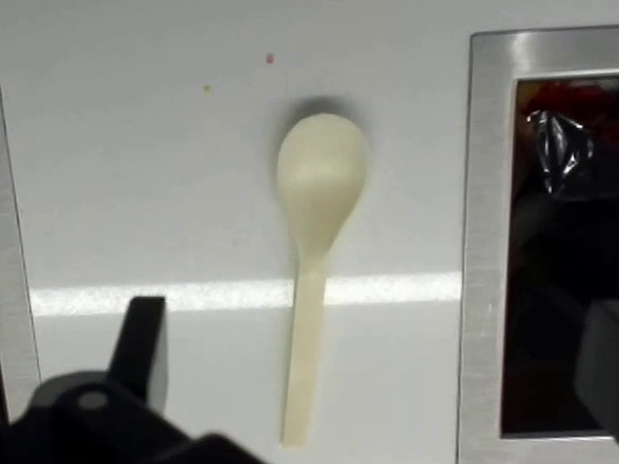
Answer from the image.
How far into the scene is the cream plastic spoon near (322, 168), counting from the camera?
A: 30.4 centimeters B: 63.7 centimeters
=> A: 30.4 centimeters
